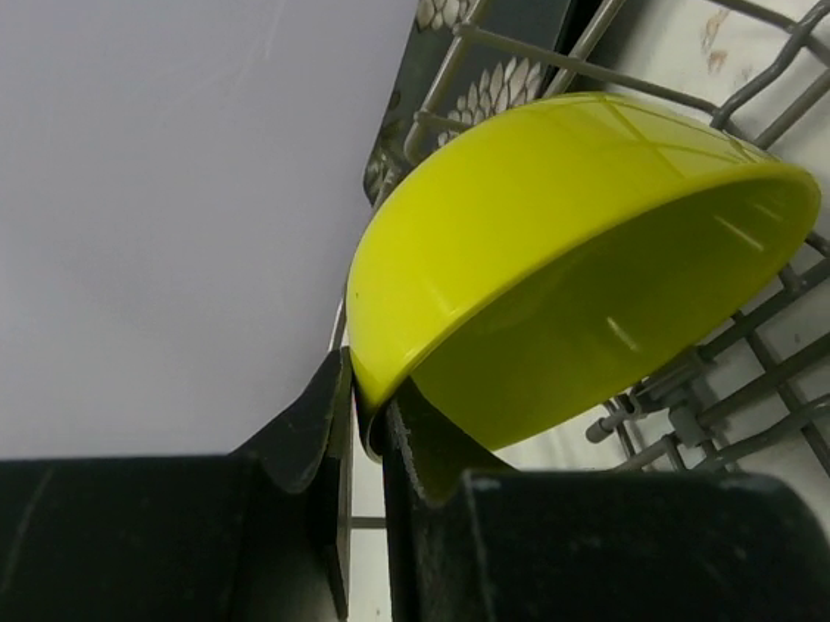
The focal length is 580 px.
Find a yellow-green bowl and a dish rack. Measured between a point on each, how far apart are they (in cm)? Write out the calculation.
Yellow-green bowl: pixel (586, 231), depth ≈ 8.9 cm
Dish rack: pixel (693, 438), depth ≈ 16.1 cm
Offset across the image ≈ 7.8 cm
Depth offset = 16.1 - 8.9 = 7.2 cm
Straight-line distance = sqrt(offset across the image^2 + depth offset^2) = sqrt(7.8^2 + 7.2^2) = 10.6 cm
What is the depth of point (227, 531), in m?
0.032
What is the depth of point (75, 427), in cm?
63.0
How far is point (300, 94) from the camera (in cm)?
51.4
